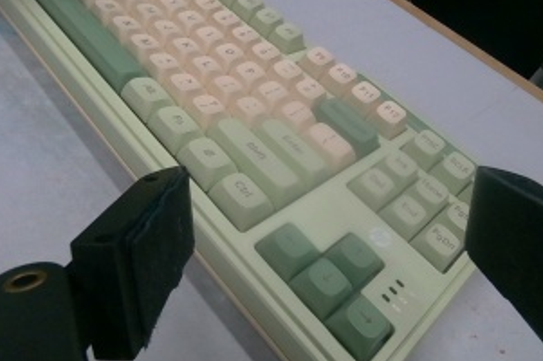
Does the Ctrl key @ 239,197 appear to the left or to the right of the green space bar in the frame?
right

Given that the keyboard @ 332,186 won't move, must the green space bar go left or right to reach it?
right

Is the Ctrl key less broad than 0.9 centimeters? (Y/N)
N

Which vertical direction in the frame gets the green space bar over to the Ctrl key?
down

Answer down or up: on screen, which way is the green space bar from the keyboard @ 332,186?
up

